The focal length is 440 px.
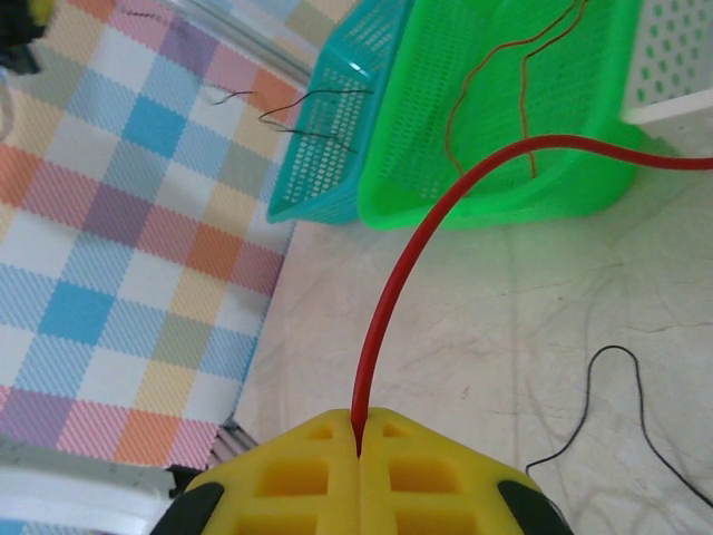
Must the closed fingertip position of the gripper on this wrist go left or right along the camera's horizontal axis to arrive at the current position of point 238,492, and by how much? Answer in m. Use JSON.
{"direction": "left", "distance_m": 0.017}

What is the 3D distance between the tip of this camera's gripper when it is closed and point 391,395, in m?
0.378

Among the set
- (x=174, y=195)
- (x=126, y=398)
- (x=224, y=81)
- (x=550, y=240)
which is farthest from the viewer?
(x=224, y=81)

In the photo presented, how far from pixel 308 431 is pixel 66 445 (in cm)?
80.5

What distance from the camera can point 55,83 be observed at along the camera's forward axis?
70.7 centimetres

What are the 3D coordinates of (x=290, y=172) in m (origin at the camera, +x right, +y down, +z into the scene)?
(-0.097, -0.153, 0.693)

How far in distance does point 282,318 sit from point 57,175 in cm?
43.3

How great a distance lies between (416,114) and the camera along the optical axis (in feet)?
1.569

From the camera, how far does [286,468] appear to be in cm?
7.2

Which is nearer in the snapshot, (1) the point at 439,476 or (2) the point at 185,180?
(1) the point at 439,476

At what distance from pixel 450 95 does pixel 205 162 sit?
1.681 ft

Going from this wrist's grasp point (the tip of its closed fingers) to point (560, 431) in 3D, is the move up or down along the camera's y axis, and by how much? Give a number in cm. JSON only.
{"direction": "down", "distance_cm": 7.6}

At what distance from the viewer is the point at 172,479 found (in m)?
0.484

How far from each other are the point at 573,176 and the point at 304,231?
1.965ft

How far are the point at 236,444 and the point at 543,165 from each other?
0.638m

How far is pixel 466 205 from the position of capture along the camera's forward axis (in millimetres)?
306

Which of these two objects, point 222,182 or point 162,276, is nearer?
point 162,276

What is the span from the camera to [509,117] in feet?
1.449

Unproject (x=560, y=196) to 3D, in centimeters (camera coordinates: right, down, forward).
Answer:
(12.9, -4.5, 26.9)

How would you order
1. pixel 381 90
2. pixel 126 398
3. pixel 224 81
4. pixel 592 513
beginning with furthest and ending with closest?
1. pixel 224 81
2. pixel 126 398
3. pixel 381 90
4. pixel 592 513

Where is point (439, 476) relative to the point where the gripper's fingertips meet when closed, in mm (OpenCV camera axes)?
(13, -1, -21)

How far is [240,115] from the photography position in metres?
0.869

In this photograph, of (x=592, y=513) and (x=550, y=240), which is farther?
(x=550, y=240)

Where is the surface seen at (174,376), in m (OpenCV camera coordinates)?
(-0.319, 0.193, 0.787)

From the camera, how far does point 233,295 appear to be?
0.848 metres

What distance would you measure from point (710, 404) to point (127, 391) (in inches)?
30.87

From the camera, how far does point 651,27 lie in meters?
0.254
